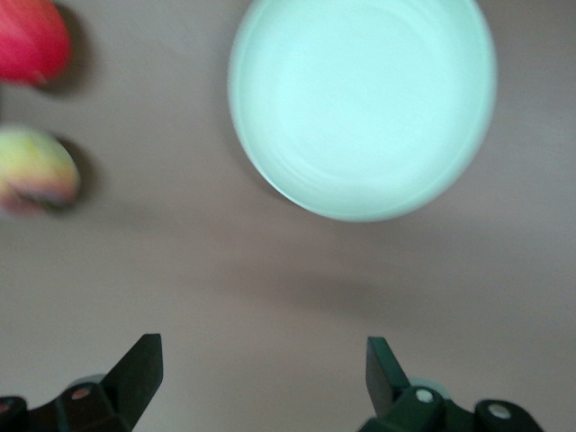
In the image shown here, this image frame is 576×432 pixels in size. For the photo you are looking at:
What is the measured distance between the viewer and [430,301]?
1.251 ft

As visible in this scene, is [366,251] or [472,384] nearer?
[366,251]

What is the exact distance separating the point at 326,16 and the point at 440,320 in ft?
1.095

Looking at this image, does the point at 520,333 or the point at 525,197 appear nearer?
the point at 525,197

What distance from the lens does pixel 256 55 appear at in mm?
308

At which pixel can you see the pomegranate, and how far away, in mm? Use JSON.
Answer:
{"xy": [31, 40], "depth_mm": 259}

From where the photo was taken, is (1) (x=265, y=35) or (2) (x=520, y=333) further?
(2) (x=520, y=333)

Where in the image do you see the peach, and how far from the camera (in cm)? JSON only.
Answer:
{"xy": [35, 172], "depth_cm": 27.4}

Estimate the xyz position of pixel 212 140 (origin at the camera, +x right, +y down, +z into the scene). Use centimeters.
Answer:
(-7.5, -7.4, 33.7)

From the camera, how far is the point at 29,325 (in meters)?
0.383

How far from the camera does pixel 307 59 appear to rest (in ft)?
1.038

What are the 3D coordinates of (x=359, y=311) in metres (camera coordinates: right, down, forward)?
(0.076, 0.104, 0.383)

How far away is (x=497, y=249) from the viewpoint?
0.368m

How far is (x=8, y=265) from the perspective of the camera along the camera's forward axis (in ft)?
1.198

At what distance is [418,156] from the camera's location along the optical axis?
337 mm

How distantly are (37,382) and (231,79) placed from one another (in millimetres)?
407

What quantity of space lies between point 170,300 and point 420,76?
0.339 metres

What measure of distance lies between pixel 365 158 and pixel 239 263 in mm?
167

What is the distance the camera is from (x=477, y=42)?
305 millimetres
